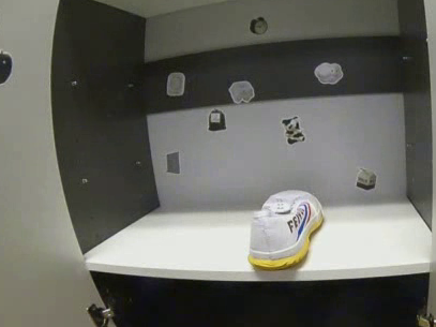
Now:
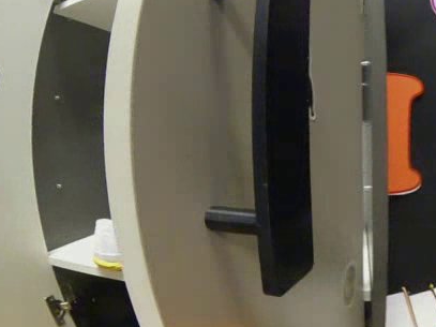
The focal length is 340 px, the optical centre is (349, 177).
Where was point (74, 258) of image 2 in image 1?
[112, 260]
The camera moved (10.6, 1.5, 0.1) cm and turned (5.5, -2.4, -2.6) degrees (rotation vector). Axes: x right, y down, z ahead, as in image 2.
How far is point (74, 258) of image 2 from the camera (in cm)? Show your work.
Same point in image 1: (112, 260)
Lens distortion: too large to triangulate
Depth ≈ 38.1 cm
